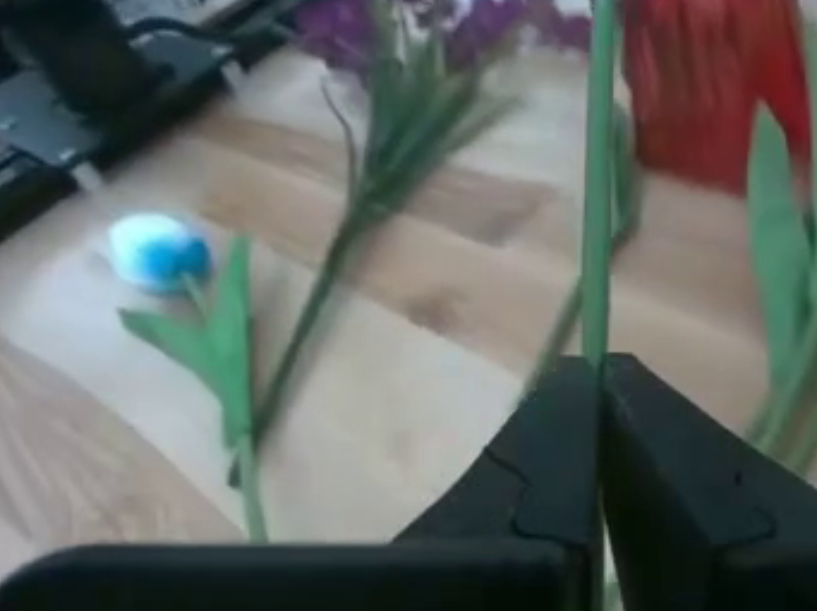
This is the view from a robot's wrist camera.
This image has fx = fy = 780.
**Question:** will need to grip the leaf seen at (x=775, y=221), how wide is it
**Answer:** That'd be about 17 millimeters.

**Question:** What depth would a depth sensor at the camera report for the leaf seen at (x=775, y=221)?
**Answer:** Close to 237 millimeters.

